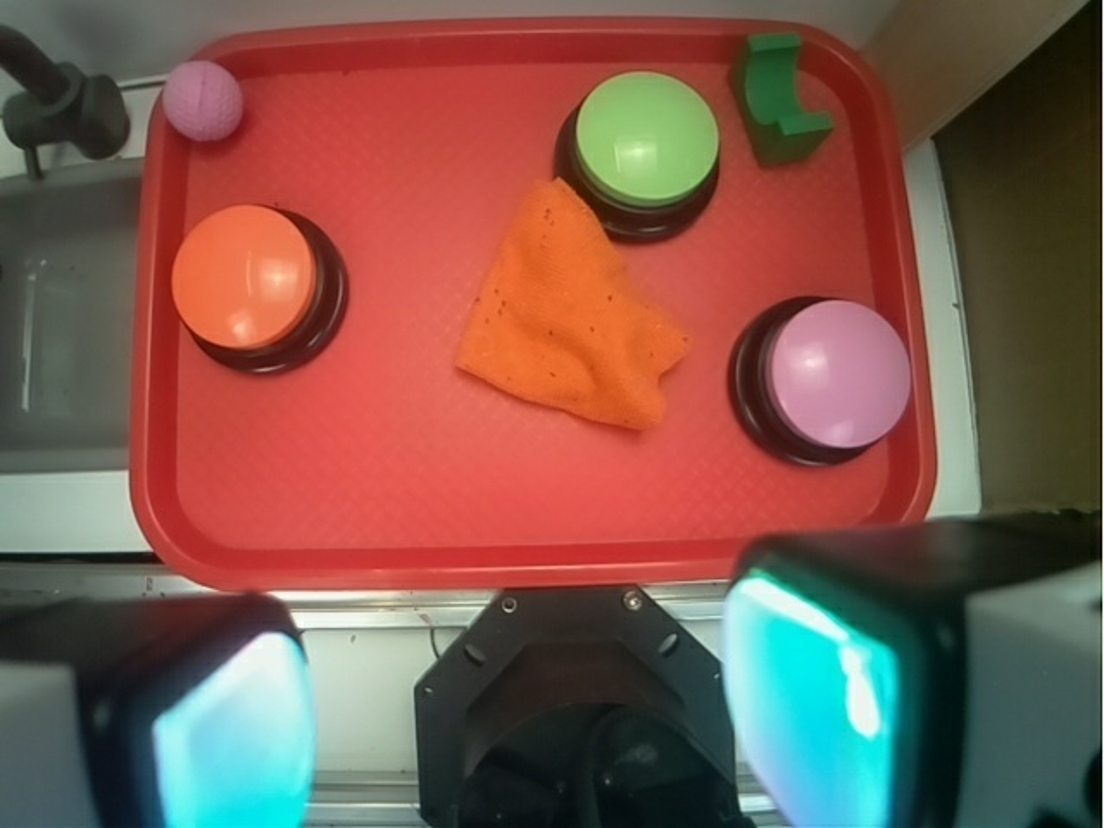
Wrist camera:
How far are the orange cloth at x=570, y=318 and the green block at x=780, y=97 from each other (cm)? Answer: Roughly 16.9 cm.
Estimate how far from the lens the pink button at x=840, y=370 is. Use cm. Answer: Roughly 25.8 cm.
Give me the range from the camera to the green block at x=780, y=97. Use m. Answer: Around 0.292 m.
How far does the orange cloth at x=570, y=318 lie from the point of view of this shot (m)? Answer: 0.274 m.
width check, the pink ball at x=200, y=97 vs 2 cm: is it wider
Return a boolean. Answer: true
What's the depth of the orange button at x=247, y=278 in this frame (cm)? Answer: Approximately 25.4 cm.
